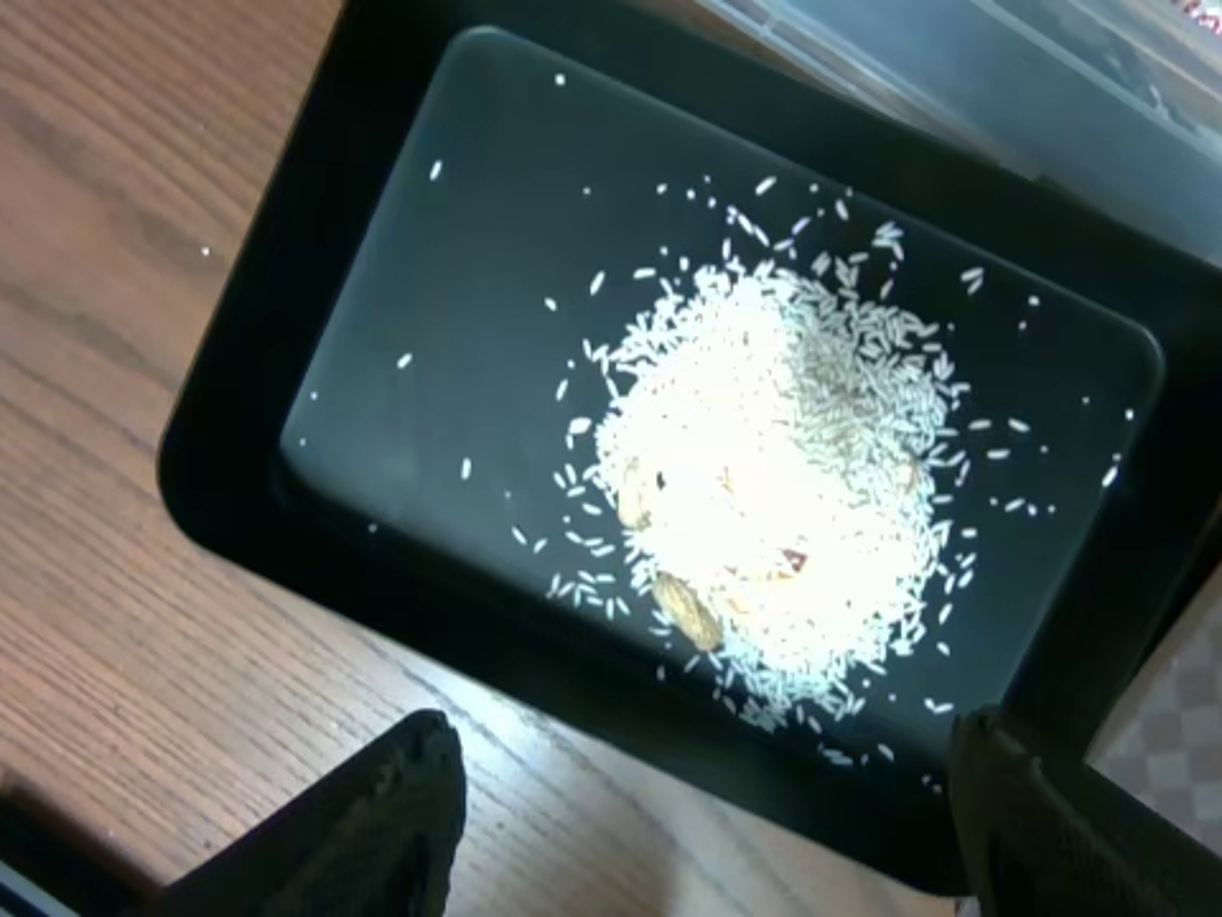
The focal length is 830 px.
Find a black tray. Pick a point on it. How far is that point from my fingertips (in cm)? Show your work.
Where the fingertips would meet: at (690, 753), depth ~ 9.5 cm
Black tray: at (571, 103), depth ~ 25.9 cm
Forward = object depth - fingertip depth = 25.9 - 9.5 = 16.4 cm
Right of the fingertips ~ -3.9 cm
Down from the fingertips ~ -14.6 cm
Distance = sqrt(forward**2 + right**2 + down**2) = sqrt(16.4**2 + (-3.9)**2 + (-14.6)**2) = 22.3 cm
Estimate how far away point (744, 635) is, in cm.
26.4
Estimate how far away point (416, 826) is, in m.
0.08
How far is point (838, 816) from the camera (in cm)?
24.8
